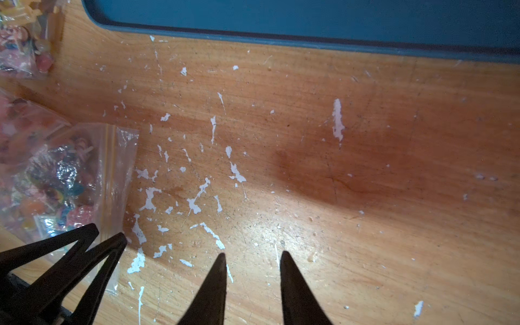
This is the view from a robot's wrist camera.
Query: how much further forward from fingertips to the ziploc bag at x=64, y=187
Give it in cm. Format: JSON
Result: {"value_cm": 9.8}
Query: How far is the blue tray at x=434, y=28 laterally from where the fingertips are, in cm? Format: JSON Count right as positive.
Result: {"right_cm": 11.3}
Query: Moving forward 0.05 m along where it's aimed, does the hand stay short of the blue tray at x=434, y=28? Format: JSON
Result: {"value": true}
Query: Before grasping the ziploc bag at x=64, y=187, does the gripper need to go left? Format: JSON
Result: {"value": true}
